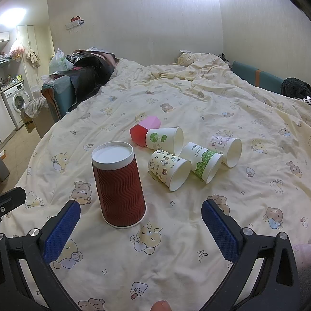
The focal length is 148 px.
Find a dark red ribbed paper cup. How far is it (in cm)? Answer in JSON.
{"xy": [119, 187], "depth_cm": 19.2}
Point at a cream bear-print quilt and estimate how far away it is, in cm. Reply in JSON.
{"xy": [254, 120], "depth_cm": 44.6}
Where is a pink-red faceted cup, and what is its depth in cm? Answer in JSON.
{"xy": [144, 130], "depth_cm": 38.0}
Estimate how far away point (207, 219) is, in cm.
9.4
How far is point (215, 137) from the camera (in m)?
0.327
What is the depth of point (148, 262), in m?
0.181
